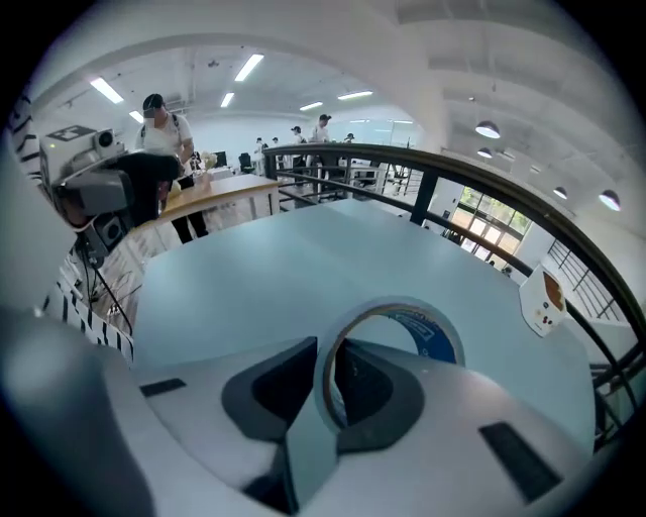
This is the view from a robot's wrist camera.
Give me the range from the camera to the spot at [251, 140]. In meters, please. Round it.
About 4.12 m from the camera.
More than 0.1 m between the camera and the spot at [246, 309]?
yes
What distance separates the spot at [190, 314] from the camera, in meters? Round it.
Somewhere near 0.18 m.
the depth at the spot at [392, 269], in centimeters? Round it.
It's 30 cm away.
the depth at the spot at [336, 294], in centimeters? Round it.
Somewhere near 25 cm.
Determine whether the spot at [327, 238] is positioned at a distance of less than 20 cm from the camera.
no
